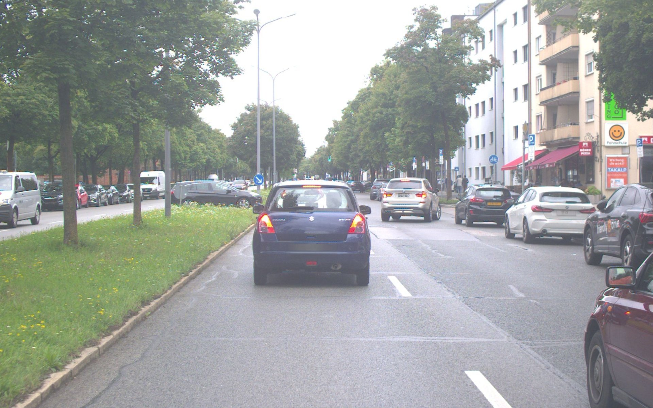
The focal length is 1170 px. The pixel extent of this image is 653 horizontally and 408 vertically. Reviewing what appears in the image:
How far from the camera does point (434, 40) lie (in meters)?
70.2

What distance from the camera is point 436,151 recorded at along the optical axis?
3049 inches

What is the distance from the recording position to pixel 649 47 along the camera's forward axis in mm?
35079

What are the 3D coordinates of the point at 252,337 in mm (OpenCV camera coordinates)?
(-689, 1314, 11220)

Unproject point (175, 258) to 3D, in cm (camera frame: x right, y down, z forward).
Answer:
(-237, 93, 1852)

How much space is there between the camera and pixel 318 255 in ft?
51.9

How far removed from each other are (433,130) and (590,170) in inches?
433

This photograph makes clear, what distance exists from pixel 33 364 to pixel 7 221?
32.8 meters

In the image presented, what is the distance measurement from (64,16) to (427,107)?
53.2m

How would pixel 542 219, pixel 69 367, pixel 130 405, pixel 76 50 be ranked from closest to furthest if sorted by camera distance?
pixel 130 405, pixel 69 367, pixel 76 50, pixel 542 219

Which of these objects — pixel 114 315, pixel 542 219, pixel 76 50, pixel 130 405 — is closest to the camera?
pixel 130 405

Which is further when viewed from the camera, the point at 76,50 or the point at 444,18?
the point at 444,18

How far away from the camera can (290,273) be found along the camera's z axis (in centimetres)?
1652

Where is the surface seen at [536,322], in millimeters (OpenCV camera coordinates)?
(2301, 1321, 12666)

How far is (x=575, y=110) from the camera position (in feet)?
244

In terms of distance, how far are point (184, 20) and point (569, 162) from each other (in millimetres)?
48151

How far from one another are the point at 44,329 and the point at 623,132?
191ft

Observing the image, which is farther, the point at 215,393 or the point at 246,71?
the point at 246,71

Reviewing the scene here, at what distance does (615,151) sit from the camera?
6478 cm

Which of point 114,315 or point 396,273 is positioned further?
point 396,273

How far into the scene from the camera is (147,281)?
14.5 m

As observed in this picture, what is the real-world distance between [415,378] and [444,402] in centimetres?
118

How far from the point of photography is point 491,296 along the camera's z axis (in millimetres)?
15434
